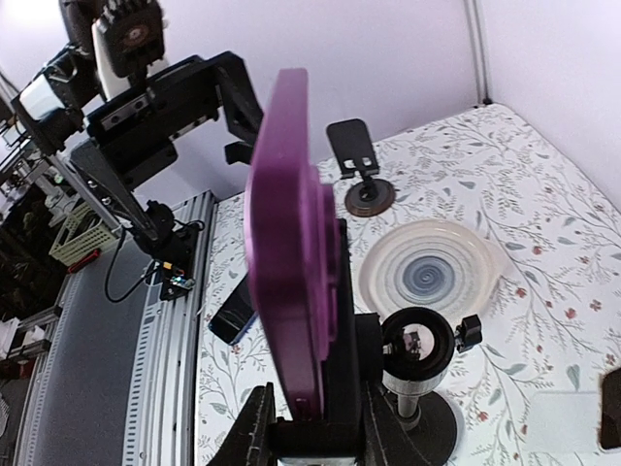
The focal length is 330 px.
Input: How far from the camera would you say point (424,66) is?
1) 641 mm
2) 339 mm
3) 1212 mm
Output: 1
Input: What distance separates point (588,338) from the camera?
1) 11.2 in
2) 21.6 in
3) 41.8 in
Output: 1
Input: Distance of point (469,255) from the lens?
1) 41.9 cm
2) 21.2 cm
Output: 1
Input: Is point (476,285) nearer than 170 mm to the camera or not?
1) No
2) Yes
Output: 1
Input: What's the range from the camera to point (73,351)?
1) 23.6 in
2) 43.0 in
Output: 1
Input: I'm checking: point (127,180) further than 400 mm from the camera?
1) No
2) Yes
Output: 1
